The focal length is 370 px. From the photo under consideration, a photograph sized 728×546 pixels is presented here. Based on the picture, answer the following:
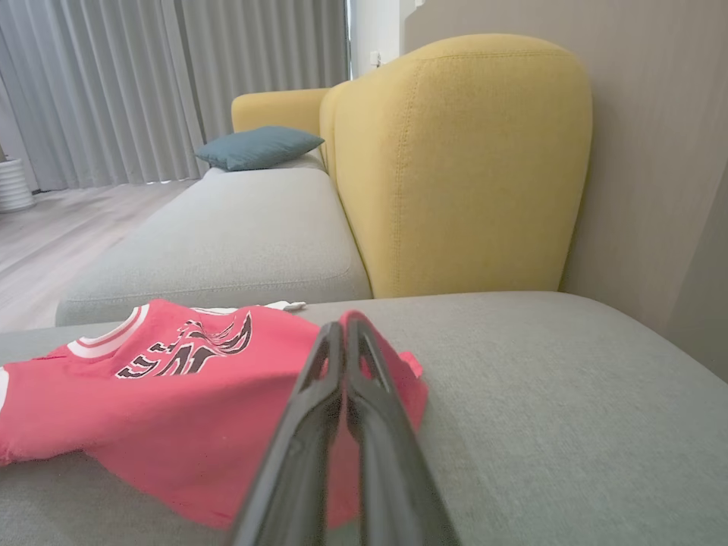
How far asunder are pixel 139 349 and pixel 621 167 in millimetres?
639

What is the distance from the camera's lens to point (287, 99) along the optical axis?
2.650 m

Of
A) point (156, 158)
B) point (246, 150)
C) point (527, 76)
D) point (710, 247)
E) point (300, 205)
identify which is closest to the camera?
point (710, 247)

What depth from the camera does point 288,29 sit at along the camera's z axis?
3230 millimetres

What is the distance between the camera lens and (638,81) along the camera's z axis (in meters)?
0.507

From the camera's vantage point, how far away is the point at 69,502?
0.215 m

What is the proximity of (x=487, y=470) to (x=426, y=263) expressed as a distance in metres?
0.373

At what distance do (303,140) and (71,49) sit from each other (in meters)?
2.817

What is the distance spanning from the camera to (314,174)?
1477mm

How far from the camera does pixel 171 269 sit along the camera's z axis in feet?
2.115

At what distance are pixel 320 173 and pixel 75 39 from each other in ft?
9.920

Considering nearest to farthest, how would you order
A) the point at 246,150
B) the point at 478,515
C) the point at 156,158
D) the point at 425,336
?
the point at 478,515, the point at 425,336, the point at 246,150, the point at 156,158

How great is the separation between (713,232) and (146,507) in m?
0.603

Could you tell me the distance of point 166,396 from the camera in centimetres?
22.2

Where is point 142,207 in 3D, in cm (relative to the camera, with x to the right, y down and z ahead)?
(-156.4, -46.5, 257.3)

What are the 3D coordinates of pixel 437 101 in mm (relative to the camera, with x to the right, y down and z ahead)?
(95, -221, 508)

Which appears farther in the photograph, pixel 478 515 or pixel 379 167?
pixel 379 167

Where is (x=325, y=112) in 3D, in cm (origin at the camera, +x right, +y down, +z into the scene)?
(-18.4, -75.6, 181.9)

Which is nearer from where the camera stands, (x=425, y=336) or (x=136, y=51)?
(x=425, y=336)

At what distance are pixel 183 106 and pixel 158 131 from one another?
1.068 ft

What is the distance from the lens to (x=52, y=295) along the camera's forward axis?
1.355 meters

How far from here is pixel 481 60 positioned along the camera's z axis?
0.506 metres

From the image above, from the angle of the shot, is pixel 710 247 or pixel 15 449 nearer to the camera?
pixel 15 449
